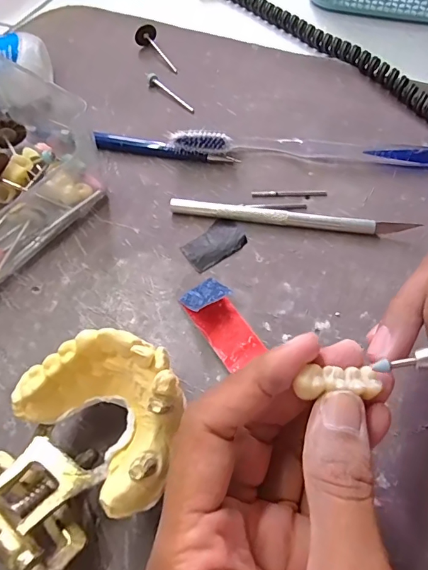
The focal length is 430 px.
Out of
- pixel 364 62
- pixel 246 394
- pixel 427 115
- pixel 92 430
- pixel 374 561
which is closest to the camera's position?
pixel 374 561

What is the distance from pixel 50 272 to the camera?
0.786 ft

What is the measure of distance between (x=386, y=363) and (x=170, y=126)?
219 mm

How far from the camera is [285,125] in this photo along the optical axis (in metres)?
0.278

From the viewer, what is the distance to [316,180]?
10.02 inches

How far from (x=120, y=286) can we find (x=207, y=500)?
12.6 cm

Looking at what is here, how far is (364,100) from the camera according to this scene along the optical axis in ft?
0.943

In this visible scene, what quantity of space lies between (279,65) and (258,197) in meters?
0.133

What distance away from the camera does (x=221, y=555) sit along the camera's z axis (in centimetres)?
12.7

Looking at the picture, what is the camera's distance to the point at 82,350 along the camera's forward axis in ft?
0.541

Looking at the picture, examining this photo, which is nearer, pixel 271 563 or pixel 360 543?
pixel 360 543

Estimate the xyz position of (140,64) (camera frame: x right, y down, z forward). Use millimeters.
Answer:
(-55, -170, 324)

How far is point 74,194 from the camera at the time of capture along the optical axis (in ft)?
0.825

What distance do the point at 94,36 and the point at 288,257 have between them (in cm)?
26.0

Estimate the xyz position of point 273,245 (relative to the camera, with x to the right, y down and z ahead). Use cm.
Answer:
(3.4, -2.3, 23.4)

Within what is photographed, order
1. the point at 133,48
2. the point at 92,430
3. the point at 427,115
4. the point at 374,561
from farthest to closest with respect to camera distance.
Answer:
the point at 133,48 → the point at 427,115 → the point at 92,430 → the point at 374,561

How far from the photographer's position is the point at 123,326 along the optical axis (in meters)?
0.221

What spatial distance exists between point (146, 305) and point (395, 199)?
0.154m

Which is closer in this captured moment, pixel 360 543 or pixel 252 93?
pixel 360 543

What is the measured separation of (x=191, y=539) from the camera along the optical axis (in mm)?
127

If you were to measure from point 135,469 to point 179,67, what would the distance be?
27.9 cm

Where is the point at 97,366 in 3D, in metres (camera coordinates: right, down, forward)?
(-0.041, 0.029, 0.170)

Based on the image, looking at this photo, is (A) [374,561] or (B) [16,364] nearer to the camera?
(A) [374,561]
